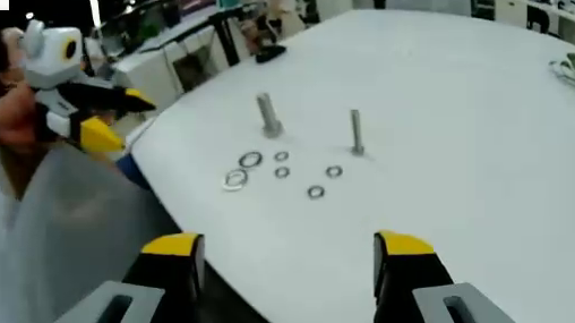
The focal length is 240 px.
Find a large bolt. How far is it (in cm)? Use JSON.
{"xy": [272, 125], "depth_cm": 35.8}
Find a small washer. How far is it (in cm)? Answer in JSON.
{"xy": [251, 159], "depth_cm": 33.6}
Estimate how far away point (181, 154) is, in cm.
39.2
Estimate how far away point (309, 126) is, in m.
0.364
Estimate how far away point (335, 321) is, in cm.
14.0
